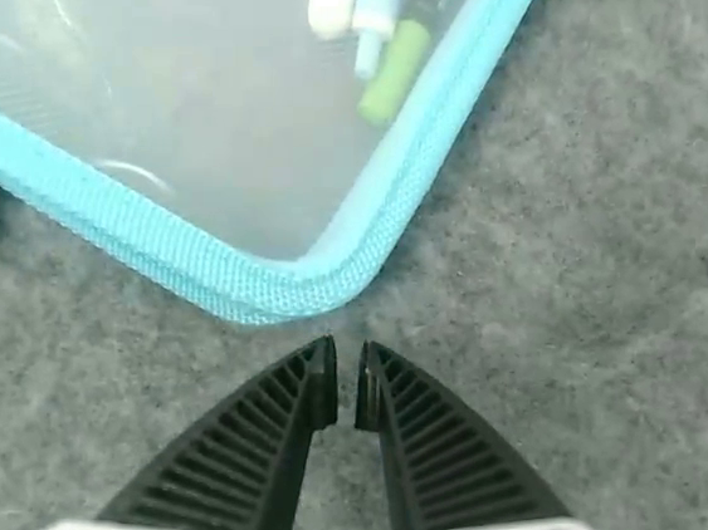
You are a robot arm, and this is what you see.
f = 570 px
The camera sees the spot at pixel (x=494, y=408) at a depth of 5 in.
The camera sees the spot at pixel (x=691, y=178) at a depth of 6 in.
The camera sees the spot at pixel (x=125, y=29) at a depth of 6 in.
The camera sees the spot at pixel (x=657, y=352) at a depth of 6 in.
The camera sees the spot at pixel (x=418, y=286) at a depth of 6 in.
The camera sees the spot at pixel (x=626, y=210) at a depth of 6 in.
